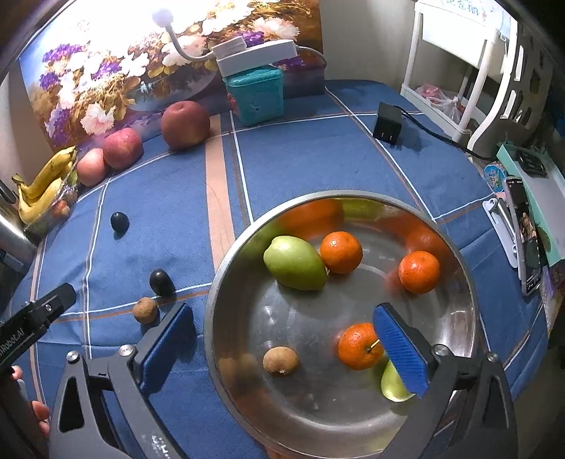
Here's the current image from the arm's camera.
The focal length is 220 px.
<question>Would a line sliding down from the top of the photo reach the black adapter before the green fruit at pixel (293, 262)?
a: yes
b: no</question>
<answer>a</answer>
<question>To move the black adapter onto the spot of the green fruit at pixel (293, 262) by the shortest path, which way does it go in the image, right or left?
a: left
b: right</question>
<answer>a</answer>
<question>To guard the green fruit at pixel (293, 262) against a sideways collision with the black adapter, on which side of the green fruit at pixel (293, 262) should a bumper go, right or left?
a: right
b: left</question>
<answer>a</answer>
<question>If the robot collected items in top-down order as shown in the photo, which of the black adapter or the green fruit at pixel (293, 262) would be collected later?
a: the green fruit
b: the black adapter</question>
<answer>a</answer>
<question>If you moved straight from the lens to each object at the same pace, which trip, to the green fruit at pixel (293, 262) or the black adapter, would be quicker?
a: the green fruit
b: the black adapter</question>
<answer>a</answer>
